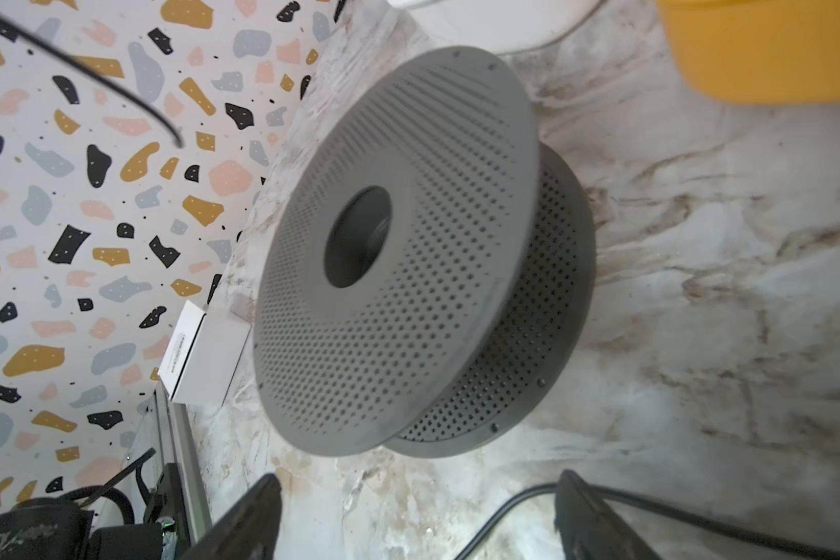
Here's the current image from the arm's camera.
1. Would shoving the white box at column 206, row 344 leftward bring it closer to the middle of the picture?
no
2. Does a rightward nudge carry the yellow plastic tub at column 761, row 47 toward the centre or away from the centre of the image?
away from the centre
